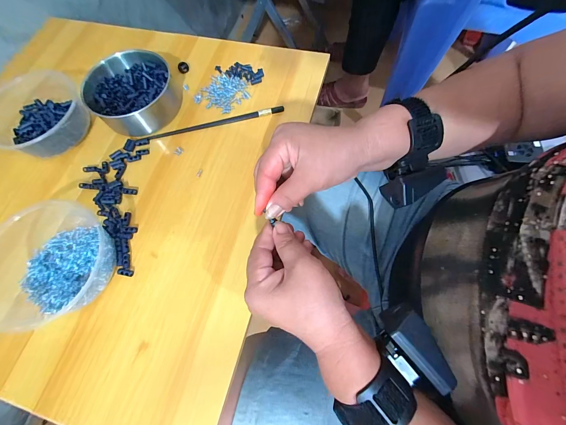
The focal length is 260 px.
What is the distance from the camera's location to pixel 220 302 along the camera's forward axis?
1.031 feet

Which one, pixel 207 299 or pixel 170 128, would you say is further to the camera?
pixel 170 128

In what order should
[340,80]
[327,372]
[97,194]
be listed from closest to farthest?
[327,372]
[97,194]
[340,80]

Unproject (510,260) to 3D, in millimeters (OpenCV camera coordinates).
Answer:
(171, 36, 196)

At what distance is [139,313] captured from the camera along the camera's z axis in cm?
31.4

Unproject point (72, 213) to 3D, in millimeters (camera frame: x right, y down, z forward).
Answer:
(-286, 1, 353)

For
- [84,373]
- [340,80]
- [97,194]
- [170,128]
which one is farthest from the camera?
[340,80]

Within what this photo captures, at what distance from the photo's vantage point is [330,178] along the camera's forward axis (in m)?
0.229

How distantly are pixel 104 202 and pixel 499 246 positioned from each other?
0.447m

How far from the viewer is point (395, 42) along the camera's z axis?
0.850 meters

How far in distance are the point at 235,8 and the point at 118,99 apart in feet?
3.094

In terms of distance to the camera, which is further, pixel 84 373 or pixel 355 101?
pixel 355 101

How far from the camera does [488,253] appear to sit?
0.689 ft

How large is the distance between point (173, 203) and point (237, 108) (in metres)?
0.180

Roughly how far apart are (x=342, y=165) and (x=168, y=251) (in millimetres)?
245

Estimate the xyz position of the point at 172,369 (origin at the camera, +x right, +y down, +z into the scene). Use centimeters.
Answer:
(-12.4, 17.6, 29.3)

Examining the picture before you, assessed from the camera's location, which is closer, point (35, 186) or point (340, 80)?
point (35, 186)

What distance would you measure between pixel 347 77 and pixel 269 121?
0.726m

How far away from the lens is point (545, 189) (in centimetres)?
18.9

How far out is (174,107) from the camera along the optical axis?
412 mm

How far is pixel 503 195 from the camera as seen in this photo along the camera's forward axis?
22.8cm

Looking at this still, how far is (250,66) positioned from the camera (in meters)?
0.440

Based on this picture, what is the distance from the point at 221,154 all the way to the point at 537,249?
0.358 meters
